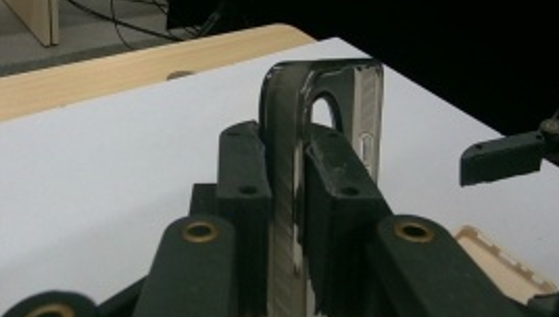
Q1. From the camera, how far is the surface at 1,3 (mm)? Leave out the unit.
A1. 1816

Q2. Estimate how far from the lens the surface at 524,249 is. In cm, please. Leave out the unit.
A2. 39.3

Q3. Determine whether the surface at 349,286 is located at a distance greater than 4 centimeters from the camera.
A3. yes

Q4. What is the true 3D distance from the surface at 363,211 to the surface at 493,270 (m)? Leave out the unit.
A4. 0.328

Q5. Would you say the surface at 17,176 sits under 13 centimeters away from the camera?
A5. no

